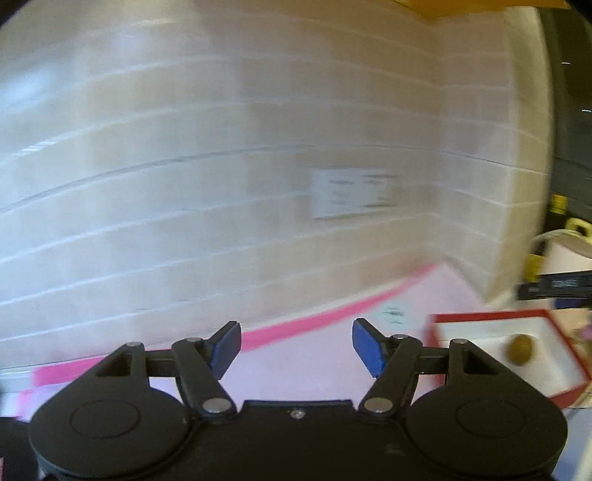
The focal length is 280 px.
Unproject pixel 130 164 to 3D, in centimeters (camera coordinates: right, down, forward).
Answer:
(-24.0, -13.5, 32.7)

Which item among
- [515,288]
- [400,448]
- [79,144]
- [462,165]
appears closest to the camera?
[400,448]

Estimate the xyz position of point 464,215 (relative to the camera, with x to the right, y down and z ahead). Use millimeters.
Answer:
(368, -93, 524)

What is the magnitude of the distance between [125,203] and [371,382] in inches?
18.56

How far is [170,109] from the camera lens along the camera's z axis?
1.055 feet

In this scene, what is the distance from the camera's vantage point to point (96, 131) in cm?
28.5

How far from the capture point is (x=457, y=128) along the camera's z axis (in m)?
0.475

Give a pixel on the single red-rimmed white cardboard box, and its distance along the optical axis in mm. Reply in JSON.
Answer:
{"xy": [492, 317], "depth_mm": 433}

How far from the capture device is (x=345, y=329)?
519 mm

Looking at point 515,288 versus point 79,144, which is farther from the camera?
point 515,288

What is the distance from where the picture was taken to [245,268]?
1.535ft

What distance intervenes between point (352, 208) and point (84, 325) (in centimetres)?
54.1

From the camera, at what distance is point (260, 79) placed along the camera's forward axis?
0.354 m

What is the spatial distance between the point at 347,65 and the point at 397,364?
490 millimetres

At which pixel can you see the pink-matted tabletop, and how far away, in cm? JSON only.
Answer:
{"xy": [315, 355], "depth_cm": 46.3}

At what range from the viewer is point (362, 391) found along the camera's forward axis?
0.391m

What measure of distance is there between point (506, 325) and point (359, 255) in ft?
1.172

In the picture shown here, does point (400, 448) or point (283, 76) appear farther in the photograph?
point (283, 76)

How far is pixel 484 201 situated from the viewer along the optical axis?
46.7 centimetres
